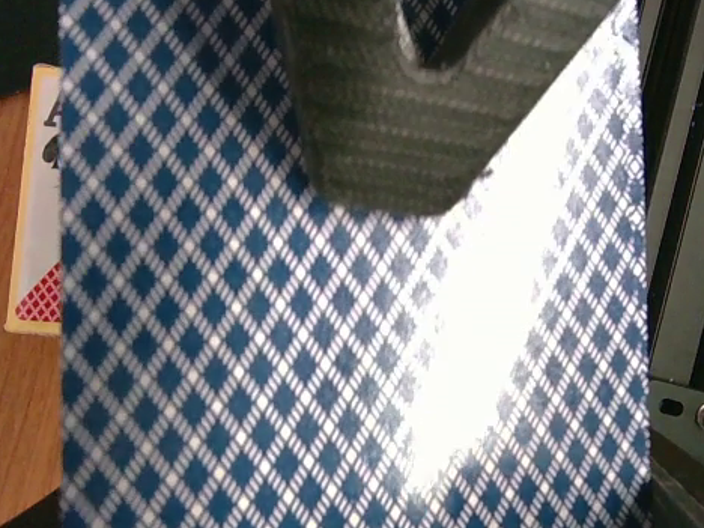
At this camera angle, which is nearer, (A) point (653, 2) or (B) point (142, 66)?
(B) point (142, 66)

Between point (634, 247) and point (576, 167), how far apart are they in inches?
0.48

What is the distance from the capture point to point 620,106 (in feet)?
0.219

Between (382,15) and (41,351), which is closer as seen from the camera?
(382,15)

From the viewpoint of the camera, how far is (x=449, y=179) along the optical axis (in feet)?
0.198

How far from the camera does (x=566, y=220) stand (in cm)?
6.6

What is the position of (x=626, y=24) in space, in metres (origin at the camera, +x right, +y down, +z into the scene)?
(0.033, -0.029, 0.067)

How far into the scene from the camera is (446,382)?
6.4 centimetres

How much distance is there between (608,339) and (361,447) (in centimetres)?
3.2

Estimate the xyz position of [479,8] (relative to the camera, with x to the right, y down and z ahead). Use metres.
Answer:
(0.012, -0.025, 0.055)

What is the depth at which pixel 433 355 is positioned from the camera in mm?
64

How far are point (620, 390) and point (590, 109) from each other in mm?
34

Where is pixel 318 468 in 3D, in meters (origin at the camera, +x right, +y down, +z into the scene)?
(-0.003, 0.021, 0.062)

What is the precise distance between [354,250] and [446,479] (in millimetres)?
27

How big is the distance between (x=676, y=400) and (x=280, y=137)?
0.766 feet

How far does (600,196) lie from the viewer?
0.220ft

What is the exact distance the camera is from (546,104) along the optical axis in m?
0.065

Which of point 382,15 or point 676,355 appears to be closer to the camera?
point 382,15

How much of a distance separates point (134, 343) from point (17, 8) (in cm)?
21.6

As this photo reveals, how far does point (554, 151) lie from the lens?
2.59 inches

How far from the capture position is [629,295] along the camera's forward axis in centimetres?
6.9
